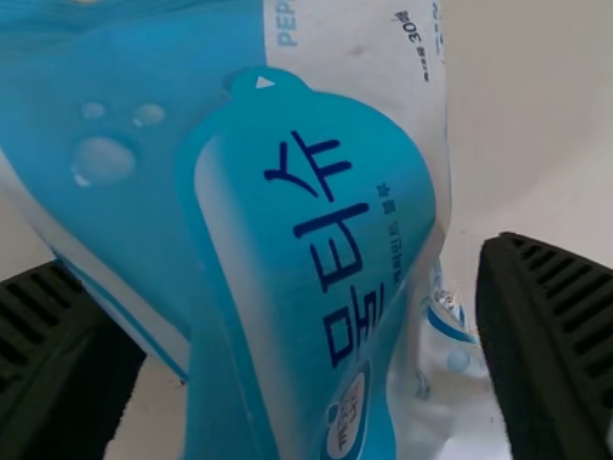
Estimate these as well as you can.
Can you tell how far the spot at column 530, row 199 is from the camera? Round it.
Roughly 16 cm.
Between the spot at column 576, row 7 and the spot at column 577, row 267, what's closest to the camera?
The spot at column 577, row 267 is closer.
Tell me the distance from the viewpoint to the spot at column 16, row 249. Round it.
Roughly 14 cm.
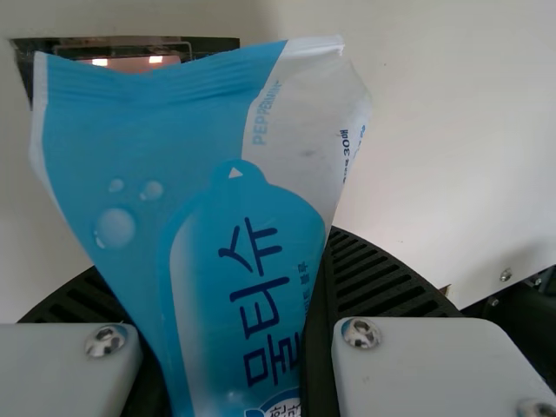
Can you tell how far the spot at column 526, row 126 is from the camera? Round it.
Roughly 22 cm.
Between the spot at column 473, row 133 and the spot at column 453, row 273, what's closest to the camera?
The spot at column 473, row 133 is closer.
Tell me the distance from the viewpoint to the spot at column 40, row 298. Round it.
Roughly 13 cm.
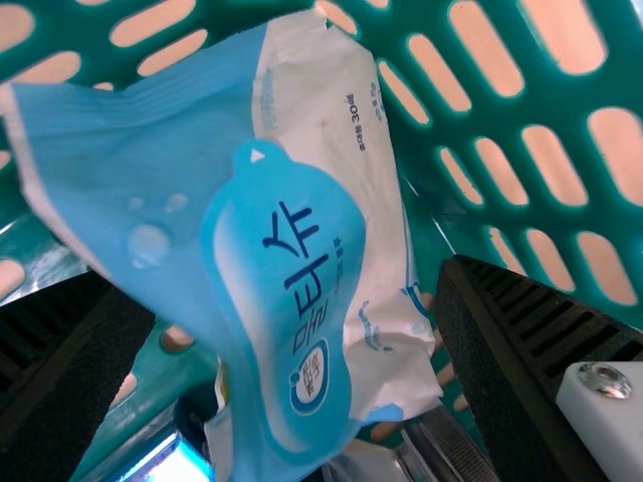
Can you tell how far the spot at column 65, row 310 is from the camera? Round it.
Roughly 9 cm.
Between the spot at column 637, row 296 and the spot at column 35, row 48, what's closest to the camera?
The spot at column 35, row 48 is closer.
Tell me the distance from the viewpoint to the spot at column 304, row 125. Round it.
Roughly 9 cm.
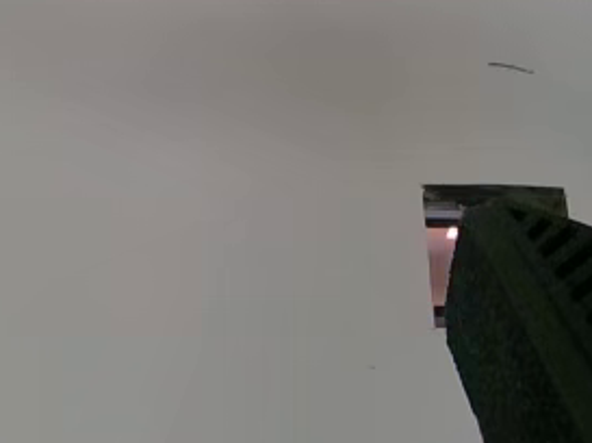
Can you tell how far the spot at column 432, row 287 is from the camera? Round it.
Roughly 37 cm.
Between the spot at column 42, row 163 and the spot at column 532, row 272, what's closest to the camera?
The spot at column 532, row 272 is closer.
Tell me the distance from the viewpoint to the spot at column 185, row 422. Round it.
Roughly 32 cm.
